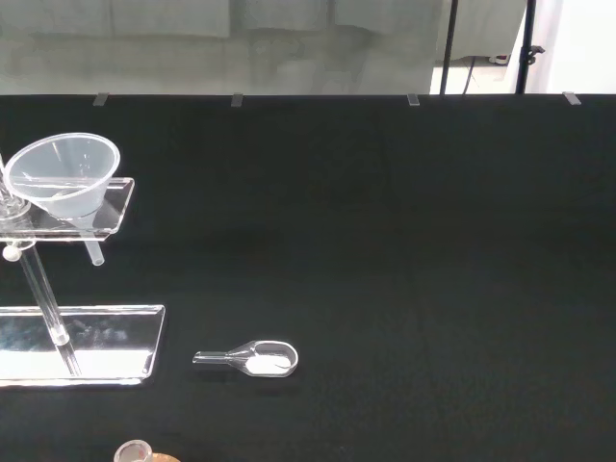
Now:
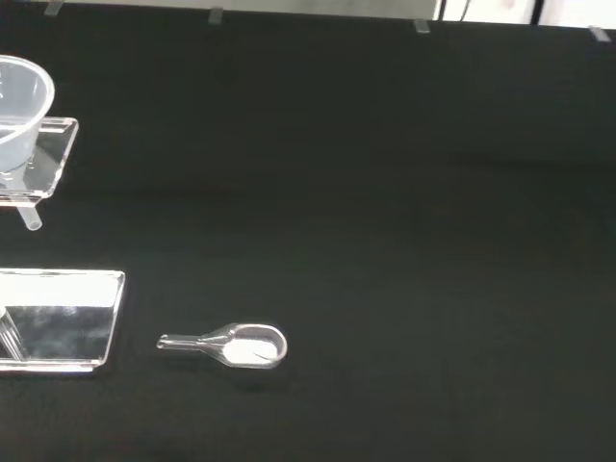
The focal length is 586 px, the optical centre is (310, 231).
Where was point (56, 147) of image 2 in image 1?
[118, 199]
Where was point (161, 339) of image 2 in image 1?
[195, 355]
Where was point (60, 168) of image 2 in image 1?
[122, 214]
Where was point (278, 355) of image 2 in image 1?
[291, 365]
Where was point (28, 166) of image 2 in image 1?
[98, 213]
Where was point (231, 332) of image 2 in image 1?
[252, 349]
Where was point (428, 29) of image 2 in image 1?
[418, 102]
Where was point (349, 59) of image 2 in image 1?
[351, 129]
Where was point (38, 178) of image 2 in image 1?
[106, 221]
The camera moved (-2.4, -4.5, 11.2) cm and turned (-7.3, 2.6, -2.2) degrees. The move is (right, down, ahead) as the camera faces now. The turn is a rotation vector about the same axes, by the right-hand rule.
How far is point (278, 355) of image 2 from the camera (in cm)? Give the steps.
In image 1: (291, 365)
Lens distortion: small
With the camera's turn undone = (291, 365) rotated by (7.3, -2.6, 2.2) degrees = (261, 287)
Shift in y = 287 - 355 = -68 px
Pixels from centre = 287 - 231 = 56 px
Depth = (focal length × move down - pixels from centre × move ahead) / shift = (586 × (-4.5) - 56 × 11.2) / (-68) = (-2637 - 627.2) / (-68) = -3264.2 / (-68) = 48.0 cm
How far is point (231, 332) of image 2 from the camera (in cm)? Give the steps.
In image 1: (252, 349)
Lens distortion: small
With the camera's turn undone = (252, 349) rotated by (7.3, -2.6, 2.2) degrees = (223, 271)
Shift in y = 271 - 332 = -61 px
Pixels from centre = 271 - 231 = 40 px
Depth = (focal length × move down - pixels from centre × move ahead) / shift = (586 × (-4.5) - 40 × 11.2) / (-61) = (-2637 - 448) / (-61) = -3085 / (-61) = 50.6 cm
